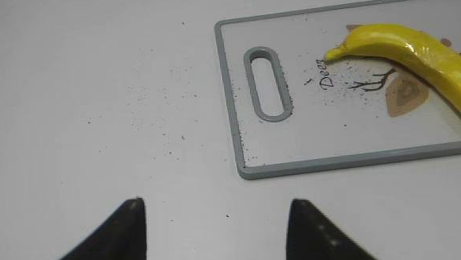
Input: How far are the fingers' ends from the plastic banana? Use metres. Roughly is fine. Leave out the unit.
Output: 0.37
